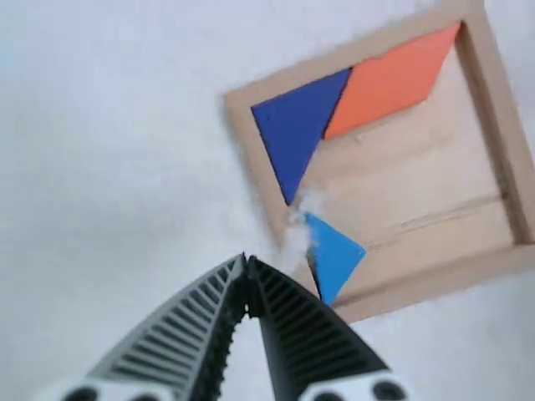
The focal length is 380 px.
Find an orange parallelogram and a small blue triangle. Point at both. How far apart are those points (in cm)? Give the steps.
Orange parallelogram: at (389, 83), depth ~ 16.0 cm
Small blue triangle: at (292, 120), depth ~ 16.3 cm
Gap across the image ~ 4.3 cm
Depth gap = 16.3 - 16.0 = 0.3 cm
Straight-line distance = sqrt(gap across the image**2 + depth gap**2) = sqrt(4.3**2 + 0.3**2) = 4.3 cm
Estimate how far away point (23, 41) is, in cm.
17.1
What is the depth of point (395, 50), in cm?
15.8
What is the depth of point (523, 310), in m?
0.18
